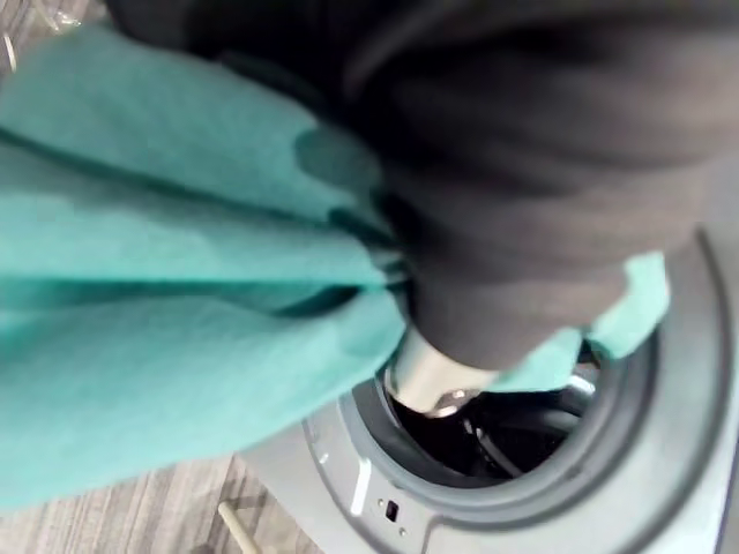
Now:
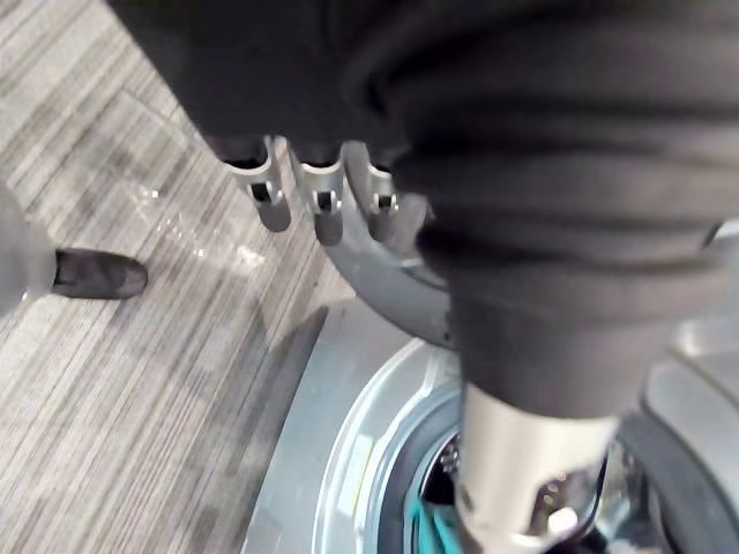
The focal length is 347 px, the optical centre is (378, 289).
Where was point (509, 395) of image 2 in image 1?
on the gripper
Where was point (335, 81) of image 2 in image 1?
on the gripper
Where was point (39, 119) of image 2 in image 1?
out of view
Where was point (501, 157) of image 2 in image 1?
on the gripper
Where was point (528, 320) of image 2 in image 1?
on the gripper
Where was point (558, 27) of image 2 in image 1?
on the gripper
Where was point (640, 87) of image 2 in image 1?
on the gripper
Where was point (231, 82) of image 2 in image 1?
on the gripper
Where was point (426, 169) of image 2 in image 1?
on the gripper
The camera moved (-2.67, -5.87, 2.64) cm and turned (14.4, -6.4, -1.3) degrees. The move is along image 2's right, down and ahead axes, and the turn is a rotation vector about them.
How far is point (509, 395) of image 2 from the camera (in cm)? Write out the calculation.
In image 1: it moves with the camera, so can't triangulate
Depth by eye ≈ 6.6 cm
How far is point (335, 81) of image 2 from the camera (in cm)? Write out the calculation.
In image 1: it moves with the camera, so can't triangulate
Depth by eye ≈ 5.9 cm
